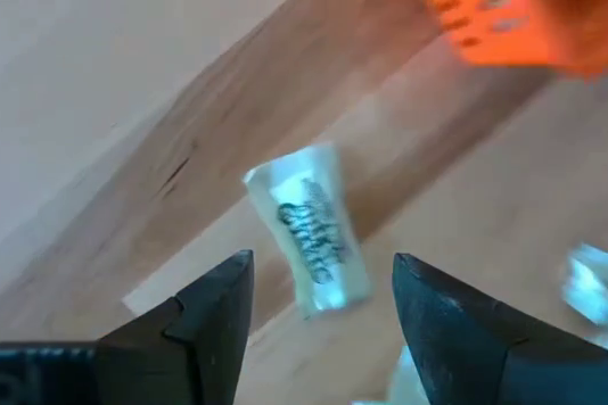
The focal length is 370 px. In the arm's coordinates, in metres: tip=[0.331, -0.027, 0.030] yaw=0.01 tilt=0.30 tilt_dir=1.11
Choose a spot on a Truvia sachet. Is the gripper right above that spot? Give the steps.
Truvia sachet: at (294, 183)
Going straight down, the gripper lands at: (310, 251)
Offset right in the image ≈ -0.006 m
Offset up in the image ≈ 0.025 m
Image right, in the arm's axes = (cos(yaw), sin(yaw)) = (cos(0.01), sin(0.01)) = (1.000, 0.010)
Image up, in the arm's axes = (-sin(yaw), cos(yaw)) = (-0.010, 1.000)
Move = offset right × image right + offset up × image up = -0.006 × (1.000, 0.010) + 0.025 × (-0.010, 1.000) = (-0.006, 0.025) m
Target = tip + move = (0.331, -0.027) + (-0.006, 0.025) = (0.325, -0.002) m
Distance to move = √((-0.006)² + 0.025²) = 0.026 m
Lined up (within 0.02 m)? 0.026 ≥ 0.02, so no
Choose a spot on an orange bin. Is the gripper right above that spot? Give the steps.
Orange bin: at (577, 35)
Going straight down, the gripper lands at: (310, 251)
Offset right in the image ≈ 0.055 m
Offset up in the image ≈ 0.061 m
Image right, in the arm's axes = (cos(yaw), sin(yaw)) = (cos(0.01), sin(0.01)) = (1.000, 0.010)
Image up, in the arm's axes = (-sin(yaw), cos(yaw)) = (-0.010, 1.000)
Move = offset right × image right + offset up × image up = 0.055 × (1.000, 0.010) + 0.061 × (-0.010, 1.000) = (0.054, 0.062) m
Target = tip + move = (0.331, -0.027) + (0.054, 0.062) = (0.385, 0.035) m
Distance to move = √(0.054² + 0.062²) = 0.082 m
Lined up (within 0.02 m)? 0.082 ≥ 0.02, so no
